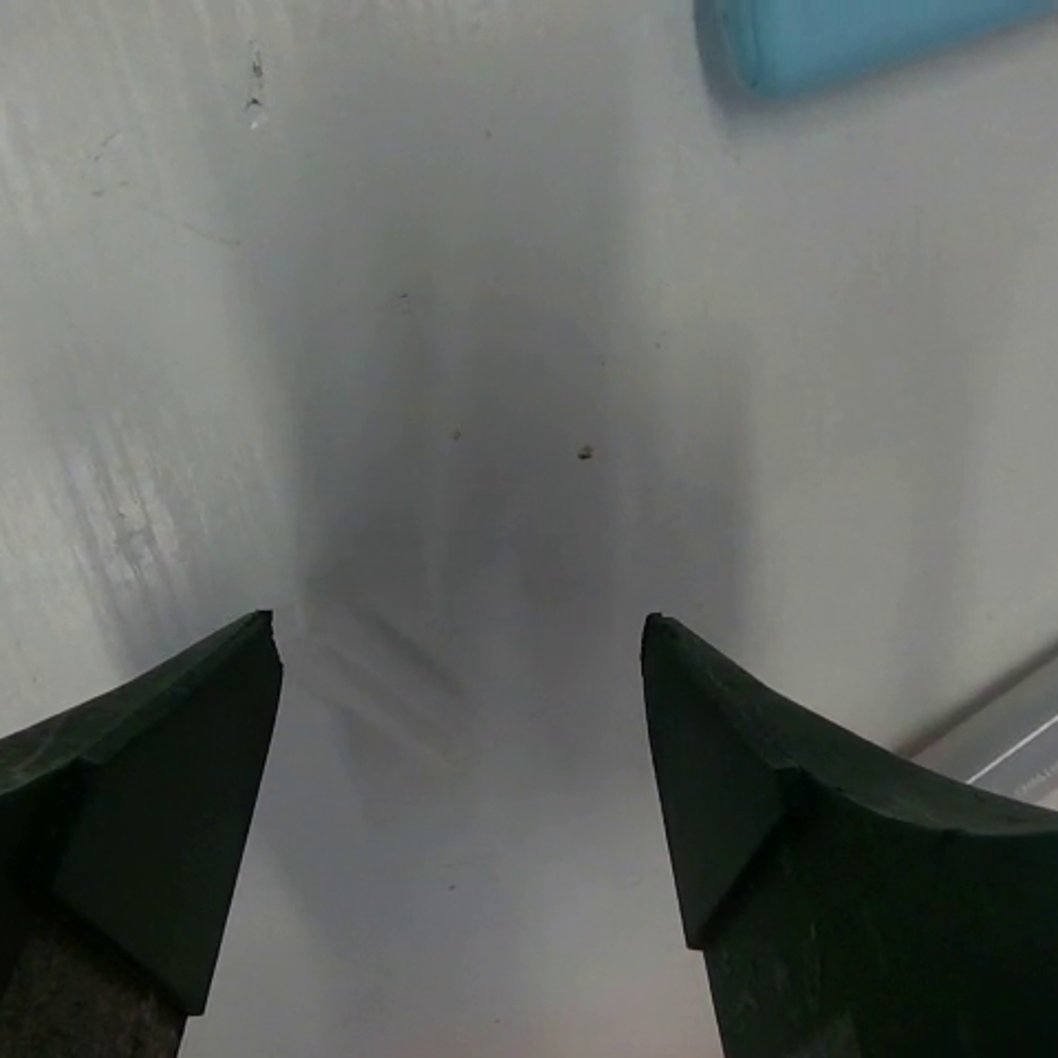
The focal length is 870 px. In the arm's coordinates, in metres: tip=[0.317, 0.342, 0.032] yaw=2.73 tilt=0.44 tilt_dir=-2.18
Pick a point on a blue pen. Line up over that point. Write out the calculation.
Blue pen: pixel (792, 45)
Spot straight below the gripper: (452, 590)
Gap right in the image ≈ 0.044 m
Gap up in the image ≈ 0.090 m
Image right, in the arm's axes = (cos(yaw), sin(yaw)) = (cos(2.73), sin(2.73)) = (-0.916, 0.400)
Image up, in the arm's axes = (-sin(yaw), cos(yaw)) = (-0.400, -0.916)
Move = gap right · image right + gap up · image up = 0.044 · (-0.916, 0.400) + 0.090 · (-0.400, -0.916) = (-0.076, -0.065) m
Goal = tip + move = (0.317, 0.342) + (-0.076, -0.065) = (0.241, 0.277) m
Distance to move = √((-0.076)² + (-0.065)²) = 0.100 m
Lined up before moving (within 0.02 m)? 0.100 ≥ 0.02, so no
